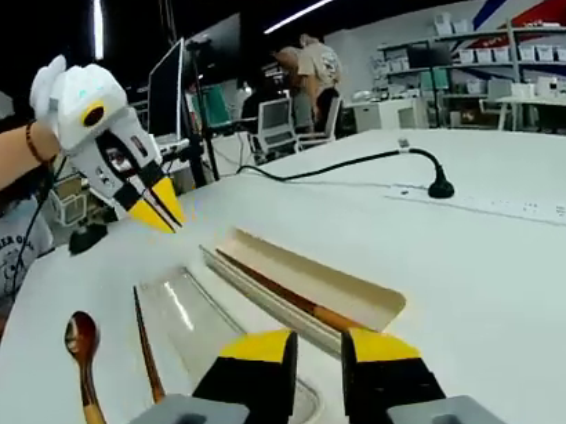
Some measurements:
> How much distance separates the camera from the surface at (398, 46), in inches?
172.8 in
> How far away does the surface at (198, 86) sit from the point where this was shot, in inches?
65.1 in
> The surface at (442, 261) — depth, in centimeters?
22.5 cm
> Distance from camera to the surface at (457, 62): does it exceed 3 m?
yes
